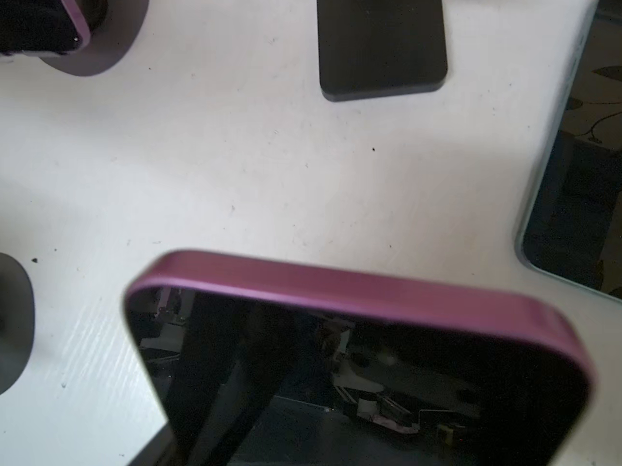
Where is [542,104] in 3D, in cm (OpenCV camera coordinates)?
(12.4, -6.4, 16.3)

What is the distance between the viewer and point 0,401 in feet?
0.684

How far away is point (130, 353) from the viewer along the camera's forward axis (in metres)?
0.196

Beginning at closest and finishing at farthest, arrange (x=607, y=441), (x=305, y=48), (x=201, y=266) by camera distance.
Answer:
(x=201, y=266), (x=607, y=441), (x=305, y=48)

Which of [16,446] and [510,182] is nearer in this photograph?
[510,182]

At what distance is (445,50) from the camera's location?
170 mm

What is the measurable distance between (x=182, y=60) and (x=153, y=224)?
0.098 metres

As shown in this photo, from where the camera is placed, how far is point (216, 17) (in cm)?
20.8

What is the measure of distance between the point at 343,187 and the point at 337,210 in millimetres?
13

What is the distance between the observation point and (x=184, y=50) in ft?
0.688

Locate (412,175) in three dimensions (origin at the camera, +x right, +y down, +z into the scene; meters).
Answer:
(0.056, -0.030, 0.173)

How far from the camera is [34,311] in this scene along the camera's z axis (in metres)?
0.210

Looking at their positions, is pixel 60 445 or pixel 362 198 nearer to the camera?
pixel 362 198

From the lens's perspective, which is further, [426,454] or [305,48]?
[305,48]

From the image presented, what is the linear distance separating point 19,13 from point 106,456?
22.0 centimetres

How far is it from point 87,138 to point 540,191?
26.5cm

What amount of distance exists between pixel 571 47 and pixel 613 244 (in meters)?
0.101

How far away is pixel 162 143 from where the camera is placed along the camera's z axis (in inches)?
8.10

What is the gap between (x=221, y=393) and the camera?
6.3cm

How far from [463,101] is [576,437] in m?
0.164

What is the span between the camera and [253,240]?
188 millimetres

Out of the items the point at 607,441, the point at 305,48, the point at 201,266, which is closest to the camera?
the point at 201,266

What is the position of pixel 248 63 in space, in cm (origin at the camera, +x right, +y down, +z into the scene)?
(-3.7, -9.8, 20.0)
